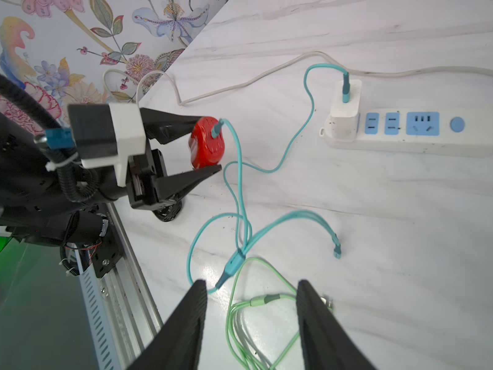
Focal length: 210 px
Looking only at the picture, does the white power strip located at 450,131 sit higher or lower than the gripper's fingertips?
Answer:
Higher
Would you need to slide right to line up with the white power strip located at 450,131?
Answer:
Yep
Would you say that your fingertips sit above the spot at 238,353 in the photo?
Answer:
Yep
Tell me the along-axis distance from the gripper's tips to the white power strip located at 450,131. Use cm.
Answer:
18.8 centimeters
